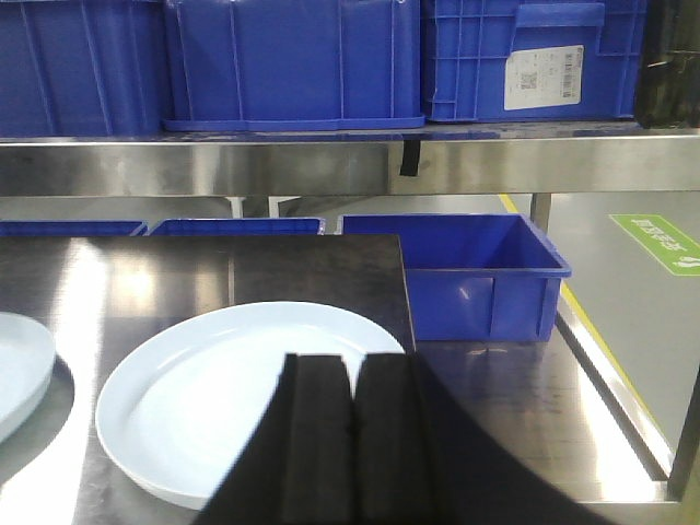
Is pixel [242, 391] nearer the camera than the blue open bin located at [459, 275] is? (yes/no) yes
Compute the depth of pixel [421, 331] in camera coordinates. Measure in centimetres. It's about 120.7 cm away.
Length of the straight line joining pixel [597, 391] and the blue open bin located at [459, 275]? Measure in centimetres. It's about 33.6 cm.
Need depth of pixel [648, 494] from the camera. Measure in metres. Roughly 0.807 m from the viewpoint.
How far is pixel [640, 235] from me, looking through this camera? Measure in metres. The camera is 2.336 m from pixel [640, 235].
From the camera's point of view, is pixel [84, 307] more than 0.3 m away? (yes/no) yes
